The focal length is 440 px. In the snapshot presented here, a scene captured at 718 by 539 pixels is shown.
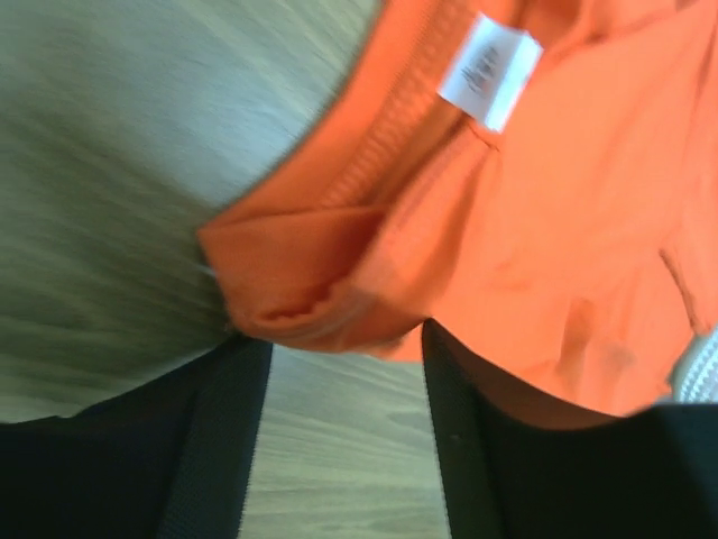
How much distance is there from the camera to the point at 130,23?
0.10m

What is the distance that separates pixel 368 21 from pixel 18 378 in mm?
135

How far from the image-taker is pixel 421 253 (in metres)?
0.13

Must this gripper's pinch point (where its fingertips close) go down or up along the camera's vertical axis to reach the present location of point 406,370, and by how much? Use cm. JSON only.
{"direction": "down", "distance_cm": 2.9}

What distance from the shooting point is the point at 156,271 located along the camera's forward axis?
0.12 m

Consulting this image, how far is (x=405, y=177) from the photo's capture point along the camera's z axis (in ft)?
0.45

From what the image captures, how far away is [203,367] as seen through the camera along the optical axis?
10.1cm

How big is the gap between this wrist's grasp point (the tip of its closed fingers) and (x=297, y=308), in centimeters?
2.7

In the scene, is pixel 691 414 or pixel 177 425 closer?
pixel 691 414

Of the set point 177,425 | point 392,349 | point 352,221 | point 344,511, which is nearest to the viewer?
point 177,425

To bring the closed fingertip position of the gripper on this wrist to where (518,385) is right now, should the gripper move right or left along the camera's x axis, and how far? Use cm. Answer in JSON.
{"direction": "right", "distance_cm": 3.8}

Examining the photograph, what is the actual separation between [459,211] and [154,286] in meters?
0.09

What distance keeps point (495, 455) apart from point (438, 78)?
0.361 ft

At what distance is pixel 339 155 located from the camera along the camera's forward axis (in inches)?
5.20

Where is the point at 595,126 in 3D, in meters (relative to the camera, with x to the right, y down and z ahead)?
(0.101, -0.065, 0.188)

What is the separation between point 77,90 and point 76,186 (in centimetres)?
2.1

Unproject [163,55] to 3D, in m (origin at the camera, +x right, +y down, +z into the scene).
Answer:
(-0.046, -0.051, 0.100)

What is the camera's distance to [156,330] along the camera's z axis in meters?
0.13

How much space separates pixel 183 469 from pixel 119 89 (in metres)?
0.08

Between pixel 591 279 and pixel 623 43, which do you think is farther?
pixel 591 279

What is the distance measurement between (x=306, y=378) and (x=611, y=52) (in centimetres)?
17.6

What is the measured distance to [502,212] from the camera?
16.3cm

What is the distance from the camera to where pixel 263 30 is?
11.1cm

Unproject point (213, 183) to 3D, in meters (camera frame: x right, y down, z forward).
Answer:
(-0.041, -0.025, 0.120)

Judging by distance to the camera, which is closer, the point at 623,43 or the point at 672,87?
the point at 623,43

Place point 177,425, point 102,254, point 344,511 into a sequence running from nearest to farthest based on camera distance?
point 177,425 → point 102,254 → point 344,511

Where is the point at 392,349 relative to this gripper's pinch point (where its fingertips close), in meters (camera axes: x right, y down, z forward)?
(0.017, 0.011, 0.015)
